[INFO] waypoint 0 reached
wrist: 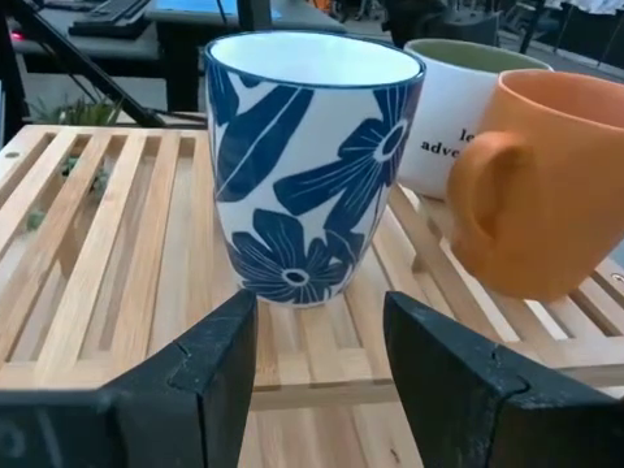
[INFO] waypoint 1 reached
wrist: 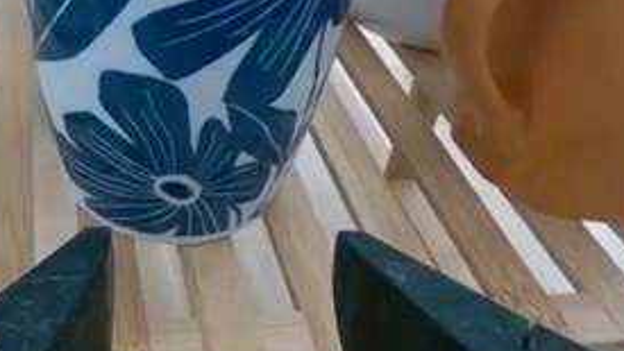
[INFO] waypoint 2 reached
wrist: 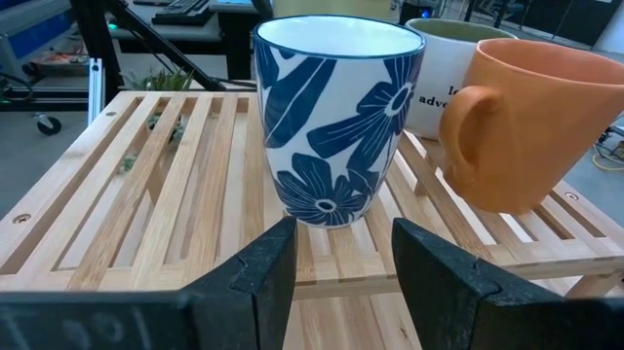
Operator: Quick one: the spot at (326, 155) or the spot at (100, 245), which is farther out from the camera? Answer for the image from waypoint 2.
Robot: the spot at (100, 245)
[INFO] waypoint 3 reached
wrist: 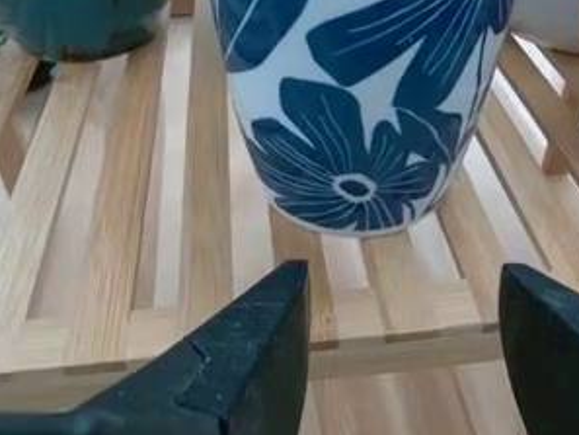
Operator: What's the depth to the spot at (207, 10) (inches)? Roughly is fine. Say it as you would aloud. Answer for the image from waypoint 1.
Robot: six inches
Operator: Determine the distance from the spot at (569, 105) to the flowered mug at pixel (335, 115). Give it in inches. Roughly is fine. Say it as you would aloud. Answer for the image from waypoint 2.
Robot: five inches
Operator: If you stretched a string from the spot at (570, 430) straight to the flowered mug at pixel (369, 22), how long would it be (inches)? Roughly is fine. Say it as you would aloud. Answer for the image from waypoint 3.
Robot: four inches
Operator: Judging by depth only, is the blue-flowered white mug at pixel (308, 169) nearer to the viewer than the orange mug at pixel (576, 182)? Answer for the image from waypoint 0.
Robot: yes
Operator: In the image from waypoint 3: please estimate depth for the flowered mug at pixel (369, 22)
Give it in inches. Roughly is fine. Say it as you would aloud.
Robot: five inches
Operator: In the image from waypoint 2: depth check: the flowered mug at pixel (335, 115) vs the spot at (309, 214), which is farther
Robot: the spot at (309, 214)
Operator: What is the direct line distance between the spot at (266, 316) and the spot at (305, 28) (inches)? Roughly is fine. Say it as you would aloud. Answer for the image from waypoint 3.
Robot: three inches
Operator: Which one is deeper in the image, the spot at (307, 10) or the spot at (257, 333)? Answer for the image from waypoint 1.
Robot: the spot at (257, 333)
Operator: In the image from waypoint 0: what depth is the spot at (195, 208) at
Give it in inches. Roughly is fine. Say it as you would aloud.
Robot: eleven inches
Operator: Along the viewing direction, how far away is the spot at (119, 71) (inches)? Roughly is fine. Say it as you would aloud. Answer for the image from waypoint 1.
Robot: six inches
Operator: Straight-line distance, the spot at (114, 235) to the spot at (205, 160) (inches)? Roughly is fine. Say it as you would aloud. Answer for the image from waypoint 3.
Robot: two inches
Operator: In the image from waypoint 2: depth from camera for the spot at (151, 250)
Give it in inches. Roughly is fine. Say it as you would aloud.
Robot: seven inches
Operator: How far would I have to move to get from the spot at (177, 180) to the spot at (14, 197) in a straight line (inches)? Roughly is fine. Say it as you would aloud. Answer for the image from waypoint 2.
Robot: sixty-nine inches
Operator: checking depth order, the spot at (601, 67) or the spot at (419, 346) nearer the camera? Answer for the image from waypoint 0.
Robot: the spot at (419, 346)
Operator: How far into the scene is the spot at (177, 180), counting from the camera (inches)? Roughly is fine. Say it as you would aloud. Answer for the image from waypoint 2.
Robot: nine inches
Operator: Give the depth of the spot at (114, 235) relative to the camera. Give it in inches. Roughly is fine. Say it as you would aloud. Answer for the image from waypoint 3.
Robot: eight inches
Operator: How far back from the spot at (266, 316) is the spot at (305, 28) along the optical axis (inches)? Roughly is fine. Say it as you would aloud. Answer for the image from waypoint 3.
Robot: two inches
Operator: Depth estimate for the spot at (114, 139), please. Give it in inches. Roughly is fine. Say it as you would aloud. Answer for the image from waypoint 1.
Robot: seven inches
